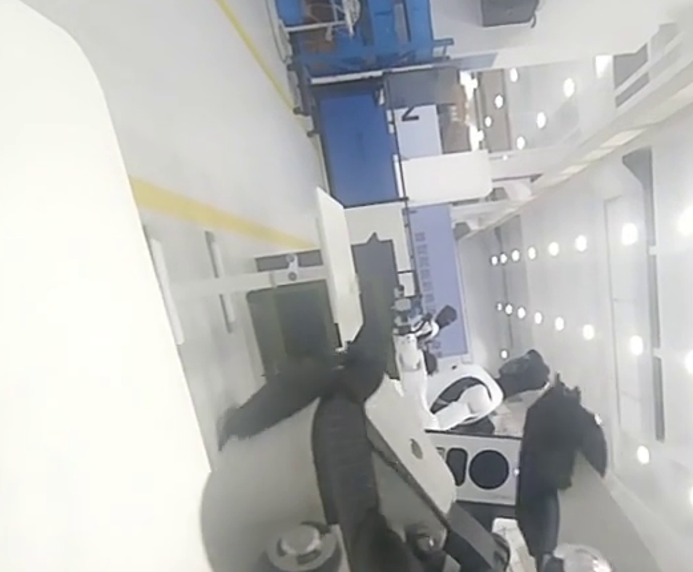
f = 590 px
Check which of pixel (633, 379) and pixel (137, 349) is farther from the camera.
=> I'd go with pixel (633, 379).
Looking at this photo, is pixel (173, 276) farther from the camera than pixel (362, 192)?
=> No
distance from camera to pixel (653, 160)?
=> Around 8.2 m.
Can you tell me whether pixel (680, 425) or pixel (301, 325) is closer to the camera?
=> pixel (301, 325)
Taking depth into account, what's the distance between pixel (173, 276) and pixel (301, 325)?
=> Roughly 0.8 m.
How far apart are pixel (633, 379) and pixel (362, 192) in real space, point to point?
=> About 4.4 m.
